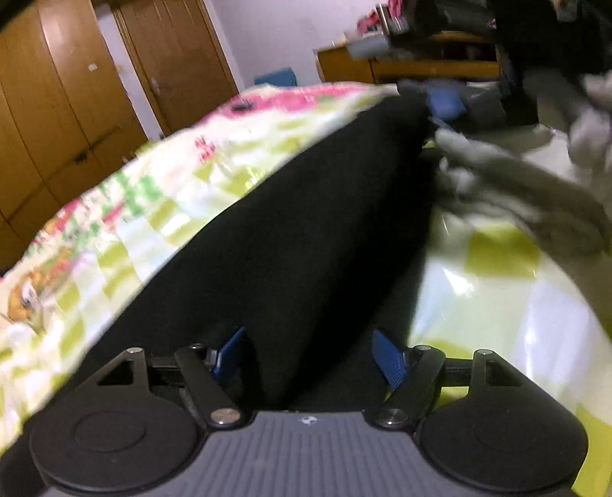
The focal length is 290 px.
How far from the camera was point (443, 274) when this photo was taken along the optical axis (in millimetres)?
177

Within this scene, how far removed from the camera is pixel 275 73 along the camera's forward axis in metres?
2.096

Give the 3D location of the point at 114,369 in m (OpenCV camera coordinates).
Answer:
(-0.061, 0.033, 0.071)

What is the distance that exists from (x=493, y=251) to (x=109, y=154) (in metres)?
2.215

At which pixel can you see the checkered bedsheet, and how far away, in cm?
(126,214), 45.2 cm

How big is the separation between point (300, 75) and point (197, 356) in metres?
2.478

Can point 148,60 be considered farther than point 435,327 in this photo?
Yes

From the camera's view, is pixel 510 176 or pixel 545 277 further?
pixel 510 176

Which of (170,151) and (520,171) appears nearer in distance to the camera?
(520,171)

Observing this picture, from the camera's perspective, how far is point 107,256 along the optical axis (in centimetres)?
37.0

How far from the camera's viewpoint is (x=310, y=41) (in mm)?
1669

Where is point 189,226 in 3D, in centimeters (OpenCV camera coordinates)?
(-15.2, -5.0, 34.7)

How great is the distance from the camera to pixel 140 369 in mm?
73

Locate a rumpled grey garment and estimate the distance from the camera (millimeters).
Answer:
(528,191), 179 millimeters

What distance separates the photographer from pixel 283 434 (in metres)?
0.053

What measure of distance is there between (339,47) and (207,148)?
3.642 feet

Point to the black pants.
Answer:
(306, 229)

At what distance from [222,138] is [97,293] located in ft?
1.429

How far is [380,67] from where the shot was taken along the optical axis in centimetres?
106.6

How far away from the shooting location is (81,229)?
58.5cm
